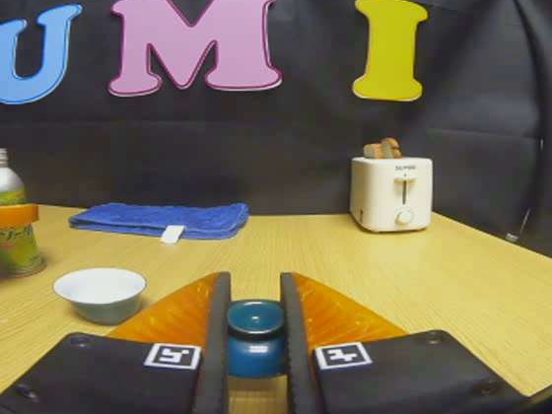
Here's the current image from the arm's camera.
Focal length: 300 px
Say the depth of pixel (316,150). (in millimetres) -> 644 mm
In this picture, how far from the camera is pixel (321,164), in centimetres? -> 66 cm
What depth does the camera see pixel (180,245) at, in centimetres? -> 48 cm
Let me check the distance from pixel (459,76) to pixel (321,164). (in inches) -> 17 in
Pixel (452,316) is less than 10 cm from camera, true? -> no
